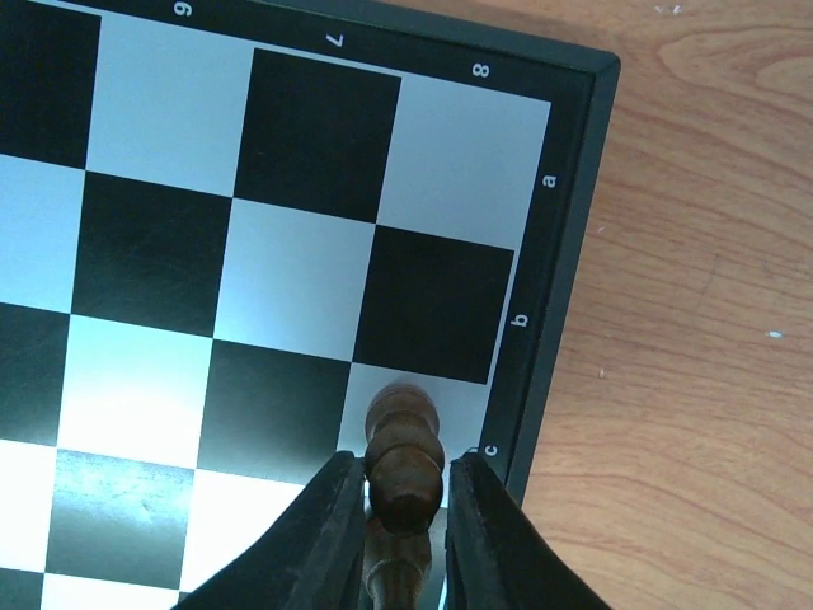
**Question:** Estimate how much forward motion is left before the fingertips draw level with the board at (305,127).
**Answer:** 4.1 cm.

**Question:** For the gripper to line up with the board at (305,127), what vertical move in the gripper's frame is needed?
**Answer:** Up by 6.0 cm.

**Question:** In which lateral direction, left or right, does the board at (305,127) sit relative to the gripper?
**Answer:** Left.

